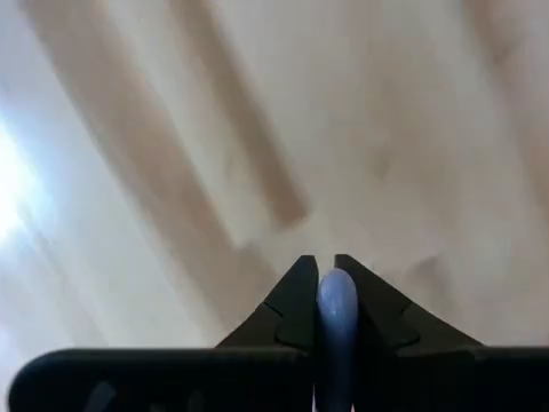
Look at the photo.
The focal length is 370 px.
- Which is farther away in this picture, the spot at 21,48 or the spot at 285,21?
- the spot at 21,48
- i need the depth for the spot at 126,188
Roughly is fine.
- around 199 millimeters
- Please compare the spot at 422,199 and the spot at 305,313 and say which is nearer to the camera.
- the spot at 305,313
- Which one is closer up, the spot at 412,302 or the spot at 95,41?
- the spot at 412,302
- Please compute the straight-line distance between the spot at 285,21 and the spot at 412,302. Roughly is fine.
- around 131 millimeters
